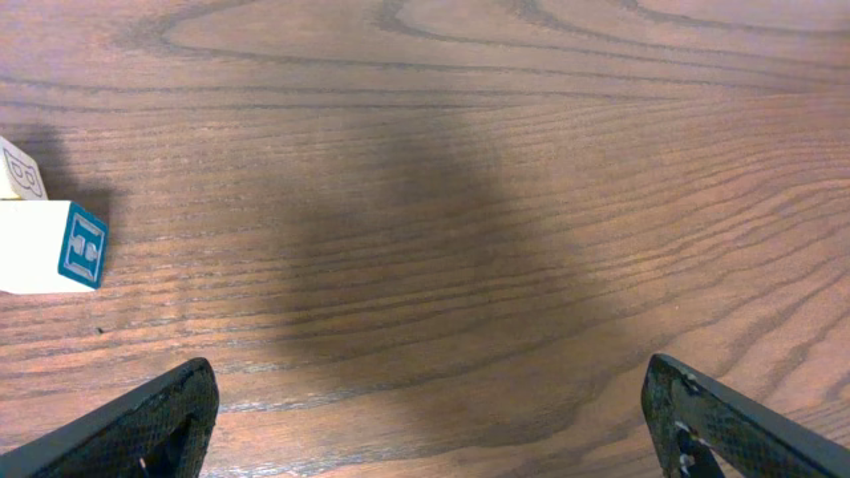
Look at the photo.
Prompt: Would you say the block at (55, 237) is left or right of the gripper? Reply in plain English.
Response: In the photo, the block at (55, 237) is found to the left of the gripper.

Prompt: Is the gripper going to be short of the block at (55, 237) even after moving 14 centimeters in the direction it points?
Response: no

